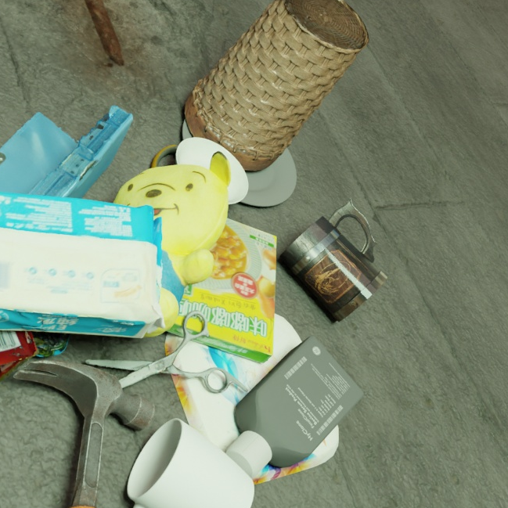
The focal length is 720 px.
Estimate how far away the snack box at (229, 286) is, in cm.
80.6
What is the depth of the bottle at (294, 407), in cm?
72.9
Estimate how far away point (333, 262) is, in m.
0.842
